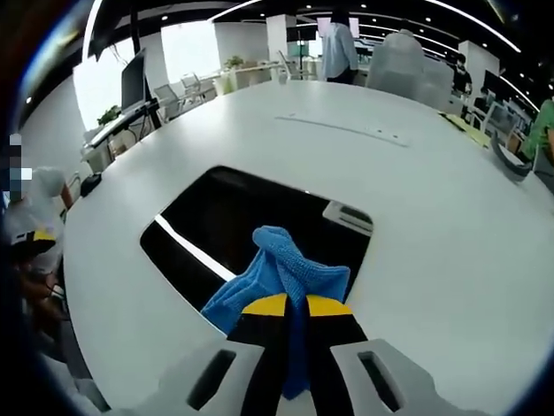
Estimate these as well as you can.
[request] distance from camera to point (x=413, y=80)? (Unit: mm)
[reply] 566 mm
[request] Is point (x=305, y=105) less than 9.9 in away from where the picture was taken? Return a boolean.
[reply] False
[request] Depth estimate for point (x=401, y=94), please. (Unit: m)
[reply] 0.646 m
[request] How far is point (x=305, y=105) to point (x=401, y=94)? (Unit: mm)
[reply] 638 mm
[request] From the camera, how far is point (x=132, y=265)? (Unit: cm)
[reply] 16.7 cm
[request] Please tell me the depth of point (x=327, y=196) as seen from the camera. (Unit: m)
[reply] 0.206 m
